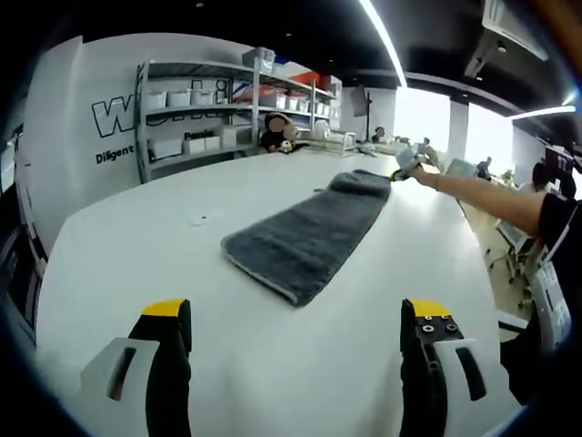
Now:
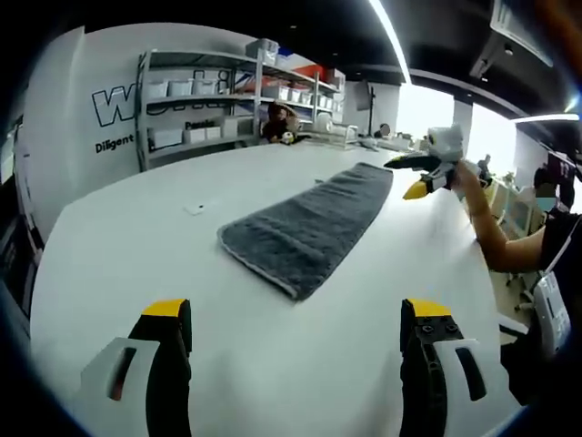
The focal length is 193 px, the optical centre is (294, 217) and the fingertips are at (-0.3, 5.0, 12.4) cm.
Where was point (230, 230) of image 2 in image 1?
[233, 241]
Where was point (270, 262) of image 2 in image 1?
[272, 270]
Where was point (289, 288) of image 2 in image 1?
[290, 294]
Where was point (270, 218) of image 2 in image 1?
[271, 227]
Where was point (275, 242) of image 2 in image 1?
[276, 251]
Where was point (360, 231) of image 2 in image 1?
[358, 238]
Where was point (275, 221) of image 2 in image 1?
[275, 231]
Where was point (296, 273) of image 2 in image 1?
[296, 280]
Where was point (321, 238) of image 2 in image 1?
[320, 246]
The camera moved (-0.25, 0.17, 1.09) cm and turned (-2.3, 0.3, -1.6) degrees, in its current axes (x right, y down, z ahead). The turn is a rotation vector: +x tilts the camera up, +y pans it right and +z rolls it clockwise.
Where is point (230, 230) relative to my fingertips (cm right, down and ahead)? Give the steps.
In image 1: (233, 241)
Lens distortion: small
With the camera's turn undone = (233, 241) rotated by (2.3, -0.3, 1.6) degrees = (232, 231)
Shift in x = 232 − 230 = 2 px, too small to triangulate
Depth ≈ 29.2 cm
Right of the camera ≈ -10.1 cm
Down from the camera ≈ 2.1 cm
Offset = (right, down, depth) − fingertips = (-10.1, 2.1, 29.2) − (-0.3, 5.0, 12.4) = (-9.8, -2.9, 16.8) cm
If I closed now, would that point be between the fingertips? no
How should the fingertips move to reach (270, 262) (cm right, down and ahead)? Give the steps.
In image 1: (272, 270)
Lens distortion: small
With the camera's turn undone = (272, 270) rotated by (2.3, -0.3, 1.6) degrees = (270, 261)
Shift in y = 261 − 262 = -1 px, too small to triangulate
Depth ≈ 24.1 cm
Right of the camera ≈ -3.1 cm
Down from the camera ≈ 5.8 cm
Offset = (right, down, depth) − fingertips = (-3.1, 5.8, 24.1) − (-0.3, 5.0, 12.4) = (-2.8, 0.8, 11.7) cm
If I closed now, would that point be between the fingertips? no
